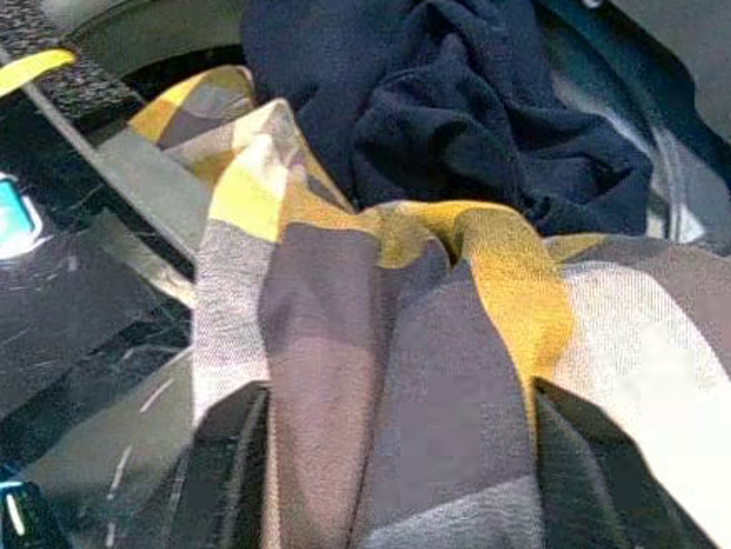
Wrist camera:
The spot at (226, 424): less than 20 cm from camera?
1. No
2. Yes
2. Yes
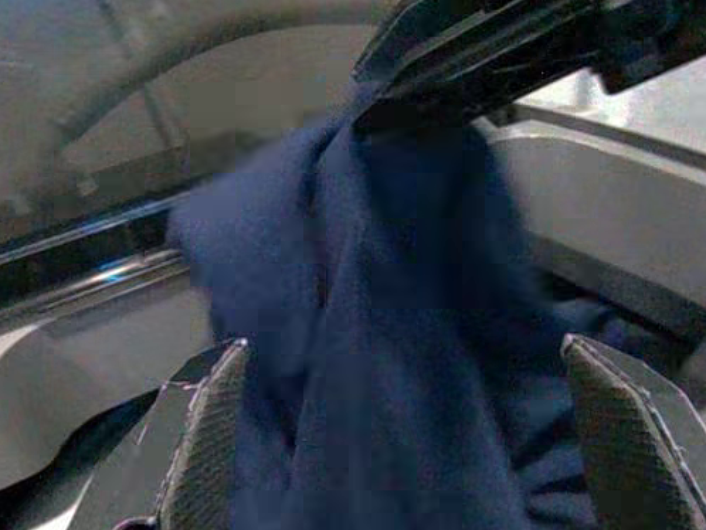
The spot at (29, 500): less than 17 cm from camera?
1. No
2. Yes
1. No
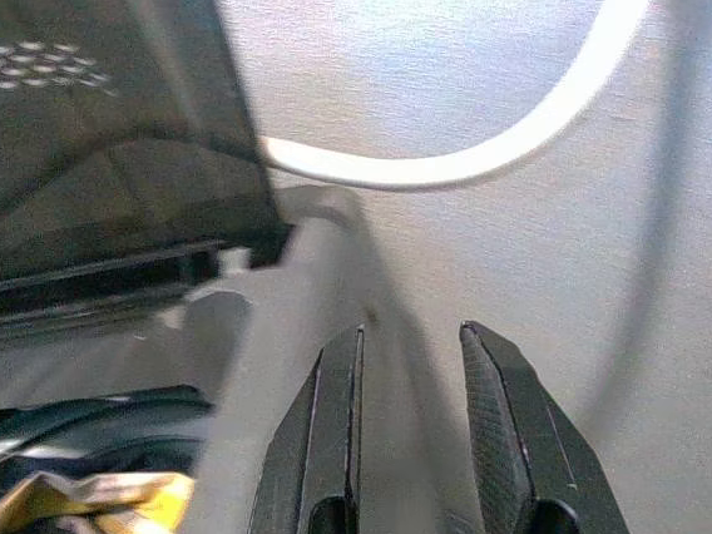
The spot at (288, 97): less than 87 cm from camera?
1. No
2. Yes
2. Yes
